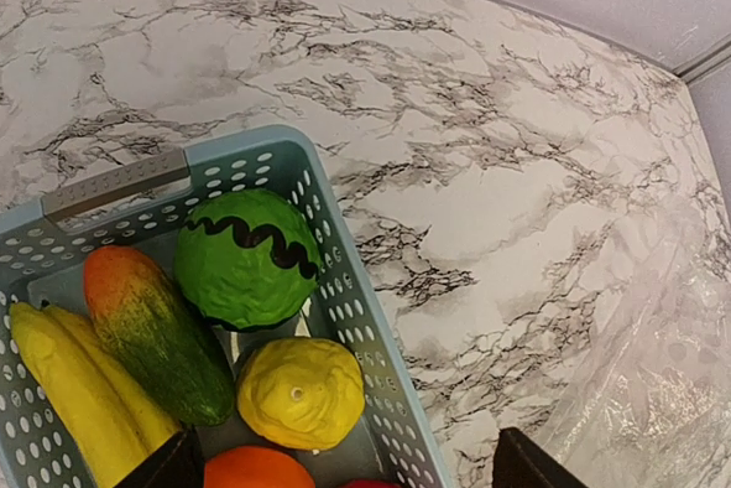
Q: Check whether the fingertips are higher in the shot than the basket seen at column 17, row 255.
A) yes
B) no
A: B) no
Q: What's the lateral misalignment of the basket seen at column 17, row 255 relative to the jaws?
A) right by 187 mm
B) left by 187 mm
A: B) left by 187 mm
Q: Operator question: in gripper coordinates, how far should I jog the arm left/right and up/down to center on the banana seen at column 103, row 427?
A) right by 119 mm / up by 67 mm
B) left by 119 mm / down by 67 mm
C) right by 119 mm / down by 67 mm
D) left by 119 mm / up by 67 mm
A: B) left by 119 mm / down by 67 mm
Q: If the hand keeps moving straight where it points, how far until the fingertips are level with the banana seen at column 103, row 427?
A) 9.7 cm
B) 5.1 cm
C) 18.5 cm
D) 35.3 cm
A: B) 5.1 cm
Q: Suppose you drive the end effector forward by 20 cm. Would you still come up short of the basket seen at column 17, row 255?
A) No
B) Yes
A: A) No
